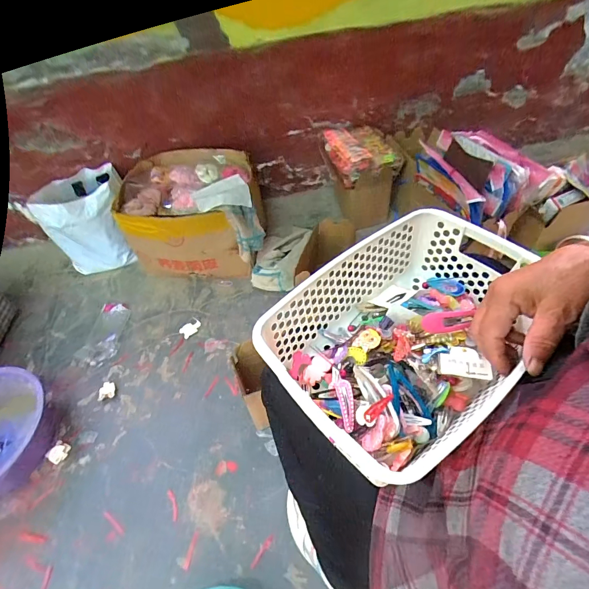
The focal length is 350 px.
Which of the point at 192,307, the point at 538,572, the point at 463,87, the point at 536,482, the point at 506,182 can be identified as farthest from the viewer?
the point at 463,87

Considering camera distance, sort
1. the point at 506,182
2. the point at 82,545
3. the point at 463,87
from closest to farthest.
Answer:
1. the point at 82,545
2. the point at 506,182
3. the point at 463,87

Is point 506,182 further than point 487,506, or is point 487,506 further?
point 506,182

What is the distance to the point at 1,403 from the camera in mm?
868

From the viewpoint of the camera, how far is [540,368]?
0.279m

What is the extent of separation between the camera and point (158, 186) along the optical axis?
1.056 meters

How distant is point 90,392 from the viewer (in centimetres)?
89.2

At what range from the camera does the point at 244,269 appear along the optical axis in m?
1.059

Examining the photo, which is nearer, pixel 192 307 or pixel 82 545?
pixel 82 545

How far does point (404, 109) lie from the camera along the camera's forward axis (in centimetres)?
124.6

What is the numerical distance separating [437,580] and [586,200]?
969mm

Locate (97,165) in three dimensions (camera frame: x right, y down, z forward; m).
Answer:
(-0.674, -0.442, 1.182)

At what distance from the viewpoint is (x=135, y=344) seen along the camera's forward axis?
3.230ft

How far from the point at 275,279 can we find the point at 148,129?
686mm

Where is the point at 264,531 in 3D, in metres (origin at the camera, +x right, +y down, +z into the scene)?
(-0.058, 0.449, 0.653)

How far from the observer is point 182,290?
1.102 m

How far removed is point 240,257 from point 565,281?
2.728 feet

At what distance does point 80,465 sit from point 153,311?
457 mm

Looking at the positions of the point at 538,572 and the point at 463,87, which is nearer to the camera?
the point at 538,572

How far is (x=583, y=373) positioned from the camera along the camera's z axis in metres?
0.202

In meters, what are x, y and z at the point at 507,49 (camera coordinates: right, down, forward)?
(0.660, -0.761, 1.071)

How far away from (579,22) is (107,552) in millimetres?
1921

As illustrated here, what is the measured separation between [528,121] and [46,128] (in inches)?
68.03
